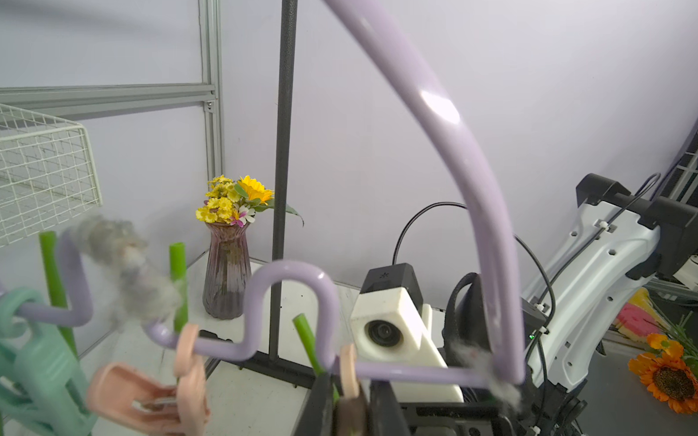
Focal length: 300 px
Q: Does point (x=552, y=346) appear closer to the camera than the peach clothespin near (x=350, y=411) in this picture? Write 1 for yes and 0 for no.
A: 0
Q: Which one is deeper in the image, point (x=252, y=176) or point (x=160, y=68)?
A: point (x=252, y=176)
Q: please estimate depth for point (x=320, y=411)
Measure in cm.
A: approximately 6.8 cm
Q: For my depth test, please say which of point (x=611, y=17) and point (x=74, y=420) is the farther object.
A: point (x=611, y=17)
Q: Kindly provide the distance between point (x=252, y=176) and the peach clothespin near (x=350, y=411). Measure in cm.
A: approximately 77.5 cm
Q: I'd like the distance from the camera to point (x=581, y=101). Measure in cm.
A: approximately 58.2 cm
